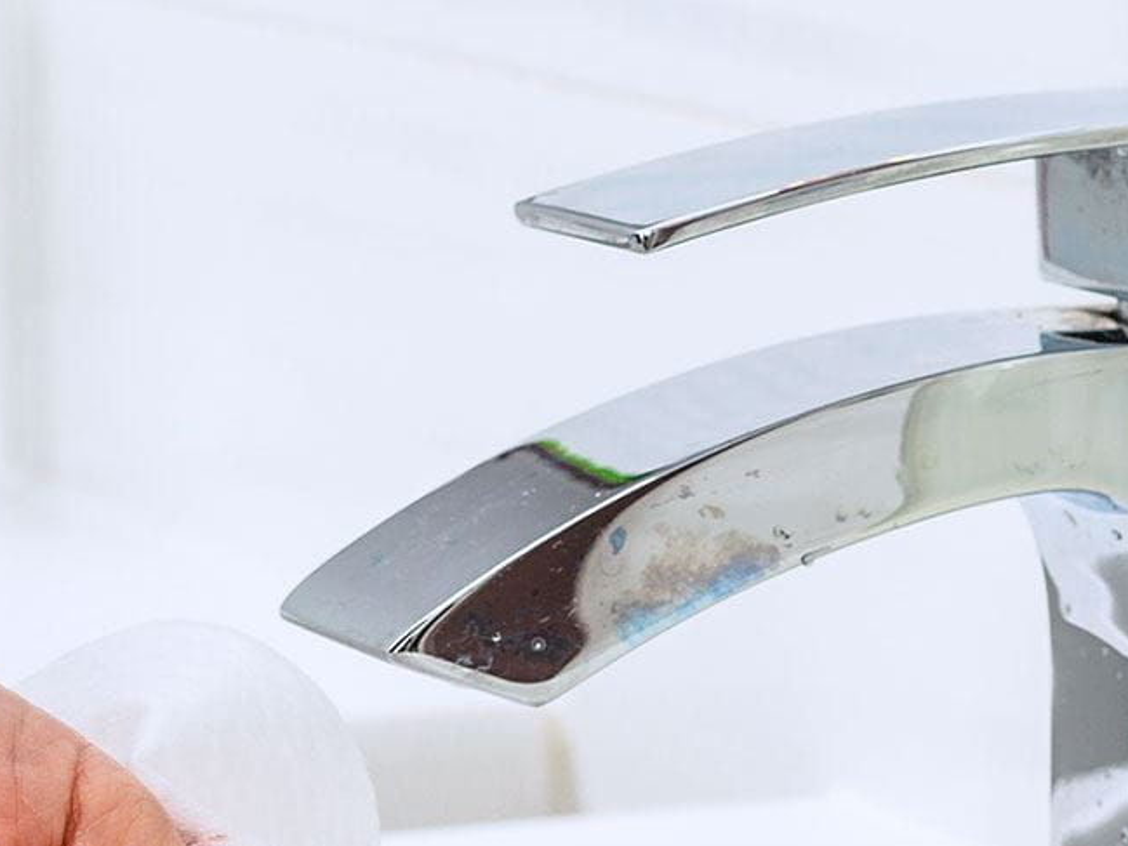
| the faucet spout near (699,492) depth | 67.1 centimetres. |
